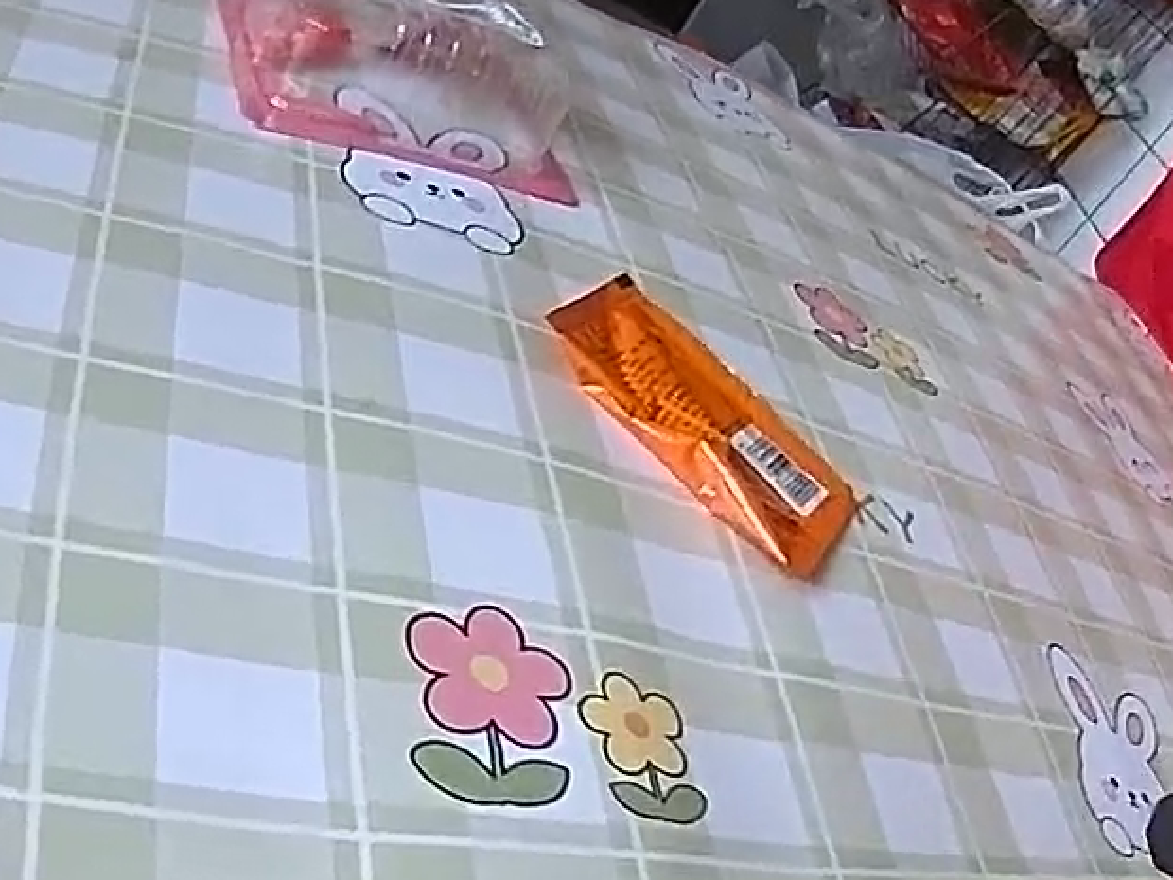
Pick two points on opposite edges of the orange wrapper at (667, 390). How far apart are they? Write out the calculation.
Actual size ≈ 12.1 cm
Endpoints: (572, 300), (835, 550)
Size in the image = sqrt((835 - 572)^2 + (550 - 300)^2) = 363 px
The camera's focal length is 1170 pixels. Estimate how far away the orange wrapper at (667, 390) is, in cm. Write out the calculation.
Depth = focal length * actual size / size in the image = 1170 * 12.1 / 363 = 39.0 cm
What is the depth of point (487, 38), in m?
0.42
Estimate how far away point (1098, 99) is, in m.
1.41
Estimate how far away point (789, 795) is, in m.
0.29
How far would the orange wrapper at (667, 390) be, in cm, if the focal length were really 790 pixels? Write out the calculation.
Depth = focal length * actual size / size in the image = 790 * 12.1 / 363 = 26.3 cm
